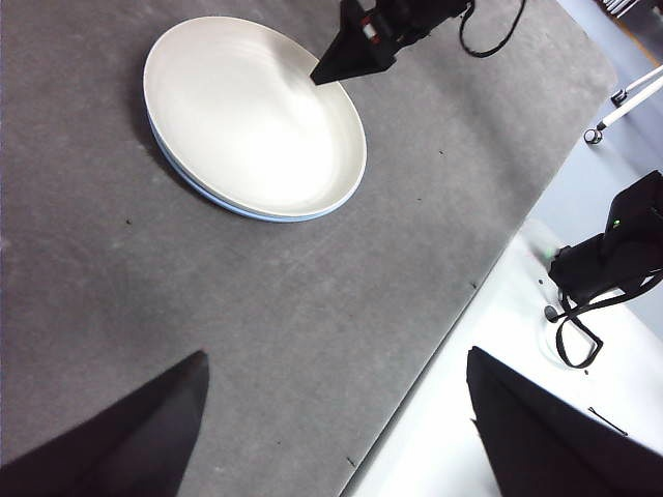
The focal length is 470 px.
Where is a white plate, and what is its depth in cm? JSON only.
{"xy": [270, 142], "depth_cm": 44.1}
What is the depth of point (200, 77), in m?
0.432
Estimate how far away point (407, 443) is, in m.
0.386
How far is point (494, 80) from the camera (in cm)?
65.8
